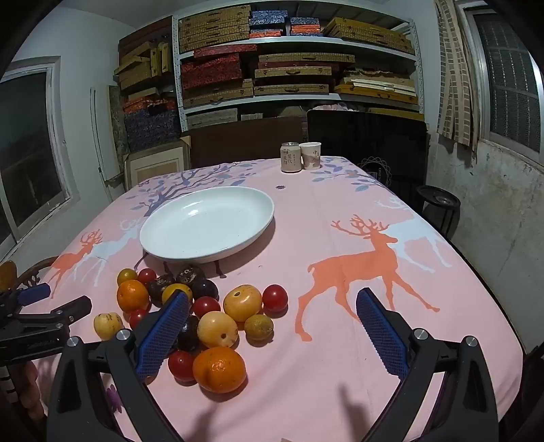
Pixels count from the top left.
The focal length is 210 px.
Considering only the vertical axis of the image, is the orange near (218, 369) down or up from the white plate near (208, 224)?
down
So to get the white plate near (208, 224) to the orange near (218, 369), are we moving it closer to the camera or farther from the camera?
closer
Which way, up or down in the image, would the orange near (218, 369) have to slide to end up at the paper cup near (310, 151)?
up
Taking the orange near (218, 369) as the reference point, is the paper cup to the right or to the left in the picture?
right
Going by the photo, to move the white plate near (208, 224) to where the paper cup is, would you go right or left?
right
Toward the red tomato near (274, 295), does the orange near (218, 369) need to move up or down in the image?
up
With respect to the camera, is the paper cup moved farther or closer when it's brought to the orange near (218, 369)?
closer
